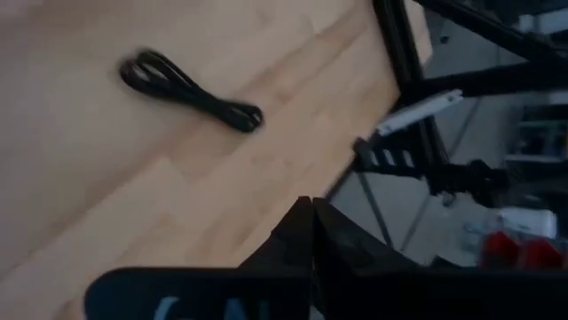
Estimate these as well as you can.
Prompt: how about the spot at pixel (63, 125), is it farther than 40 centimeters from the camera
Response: No

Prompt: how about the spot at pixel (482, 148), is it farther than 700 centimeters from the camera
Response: No

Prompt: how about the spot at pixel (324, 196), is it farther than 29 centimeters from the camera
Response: Yes

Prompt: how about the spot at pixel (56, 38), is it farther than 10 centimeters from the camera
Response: Yes

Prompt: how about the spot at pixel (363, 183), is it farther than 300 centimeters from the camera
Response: No

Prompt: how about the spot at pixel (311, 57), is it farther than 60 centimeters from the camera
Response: No

